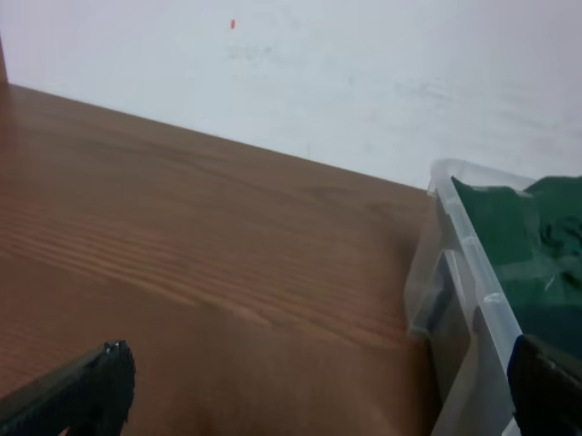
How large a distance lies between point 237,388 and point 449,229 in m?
0.181

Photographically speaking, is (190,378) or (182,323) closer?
(190,378)

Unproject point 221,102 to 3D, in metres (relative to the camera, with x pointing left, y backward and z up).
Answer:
(0.103, -0.594, 0.173)

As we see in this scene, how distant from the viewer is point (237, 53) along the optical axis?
557 millimetres

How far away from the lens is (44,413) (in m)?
0.071

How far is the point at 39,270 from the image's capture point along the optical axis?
32.4 cm

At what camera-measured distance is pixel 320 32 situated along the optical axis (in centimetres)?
52.2

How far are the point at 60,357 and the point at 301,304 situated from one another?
181 millimetres

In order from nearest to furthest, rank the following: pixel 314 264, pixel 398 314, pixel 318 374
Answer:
pixel 318 374
pixel 398 314
pixel 314 264

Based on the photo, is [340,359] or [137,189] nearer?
[340,359]

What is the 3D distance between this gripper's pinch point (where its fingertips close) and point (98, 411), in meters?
0.048

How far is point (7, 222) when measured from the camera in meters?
0.365

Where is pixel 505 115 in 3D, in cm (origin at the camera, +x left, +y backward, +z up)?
(-29.8, -53.0, 14.3)

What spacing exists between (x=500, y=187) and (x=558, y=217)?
4.8 centimetres

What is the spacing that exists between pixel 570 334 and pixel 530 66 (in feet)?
1.309

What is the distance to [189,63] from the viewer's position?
57.5 cm

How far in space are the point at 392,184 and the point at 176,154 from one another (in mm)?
319

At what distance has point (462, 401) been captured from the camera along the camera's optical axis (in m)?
0.216

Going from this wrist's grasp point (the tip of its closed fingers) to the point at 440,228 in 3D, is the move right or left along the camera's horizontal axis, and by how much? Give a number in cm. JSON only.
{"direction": "right", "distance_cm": 11.1}

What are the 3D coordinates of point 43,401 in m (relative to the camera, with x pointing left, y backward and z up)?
(0.044, -0.071, -0.032)

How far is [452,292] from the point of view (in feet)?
0.896

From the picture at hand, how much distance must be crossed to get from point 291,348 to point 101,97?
0.522 m

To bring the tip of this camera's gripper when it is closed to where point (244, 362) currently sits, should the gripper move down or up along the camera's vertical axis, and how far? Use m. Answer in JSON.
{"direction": "down", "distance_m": 0.071}

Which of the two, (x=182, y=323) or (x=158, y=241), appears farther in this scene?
(x=158, y=241)

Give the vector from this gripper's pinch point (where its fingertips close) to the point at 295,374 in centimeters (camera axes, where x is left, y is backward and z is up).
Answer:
(0.1, -19.0, -8.0)

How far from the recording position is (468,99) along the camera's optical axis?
0.528 meters

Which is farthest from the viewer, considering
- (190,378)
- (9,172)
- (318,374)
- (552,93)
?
(552,93)
